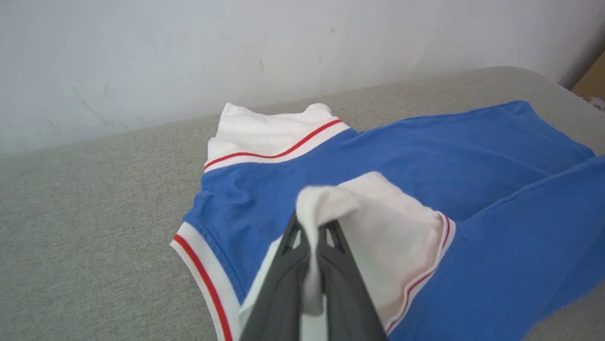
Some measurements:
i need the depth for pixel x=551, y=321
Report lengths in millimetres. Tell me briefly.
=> Approximately 198 millimeters.
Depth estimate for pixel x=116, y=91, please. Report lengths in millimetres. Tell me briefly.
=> It's about 415 millimeters away.
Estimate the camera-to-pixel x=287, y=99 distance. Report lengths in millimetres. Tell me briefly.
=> Approximately 528 millimeters.
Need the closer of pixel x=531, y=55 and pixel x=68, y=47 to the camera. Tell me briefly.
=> Pixel x=68, y=47, it seems.
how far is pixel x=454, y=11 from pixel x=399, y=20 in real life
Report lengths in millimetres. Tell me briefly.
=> Best guess: 129 millimeters.
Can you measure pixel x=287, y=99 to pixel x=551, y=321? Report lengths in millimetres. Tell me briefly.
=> Roughly 475 millimeters in a straight line.
